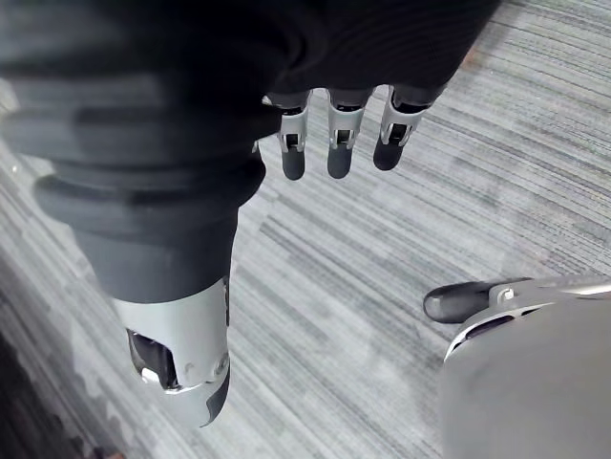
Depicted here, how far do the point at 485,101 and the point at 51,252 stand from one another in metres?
1.31

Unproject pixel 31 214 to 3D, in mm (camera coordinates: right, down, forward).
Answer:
(-965, -92, 1031)

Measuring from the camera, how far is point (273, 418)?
63.3cm

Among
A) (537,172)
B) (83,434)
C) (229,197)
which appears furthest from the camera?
(83,434)

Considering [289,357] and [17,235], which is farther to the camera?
[17,235]

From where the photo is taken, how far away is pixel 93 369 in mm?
839

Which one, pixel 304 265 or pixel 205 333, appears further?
pixel 304 265

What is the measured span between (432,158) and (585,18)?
1.262 feet

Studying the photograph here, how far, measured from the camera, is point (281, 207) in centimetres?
69.5

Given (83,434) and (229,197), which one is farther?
(83,434)

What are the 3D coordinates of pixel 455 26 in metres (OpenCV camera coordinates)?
(0.037, -0.050, 0.067)

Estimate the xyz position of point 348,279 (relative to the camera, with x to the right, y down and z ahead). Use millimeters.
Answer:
(110, 85, 618)

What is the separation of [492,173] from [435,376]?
40.2 centimetres

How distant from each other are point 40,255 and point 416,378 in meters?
1.21

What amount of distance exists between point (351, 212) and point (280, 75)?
0.59 metres

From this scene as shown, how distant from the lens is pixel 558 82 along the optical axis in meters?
0.53

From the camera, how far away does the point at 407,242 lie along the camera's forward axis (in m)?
0.59

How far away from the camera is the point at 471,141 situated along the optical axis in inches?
22.52

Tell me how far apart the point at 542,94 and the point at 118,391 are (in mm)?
1219

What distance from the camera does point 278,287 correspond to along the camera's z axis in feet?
2.20

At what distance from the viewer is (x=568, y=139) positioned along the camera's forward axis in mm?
520

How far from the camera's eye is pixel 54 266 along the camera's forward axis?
95.1 centimetres

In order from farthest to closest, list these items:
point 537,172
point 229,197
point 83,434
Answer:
point 83,434
point 537,172
point 229,197
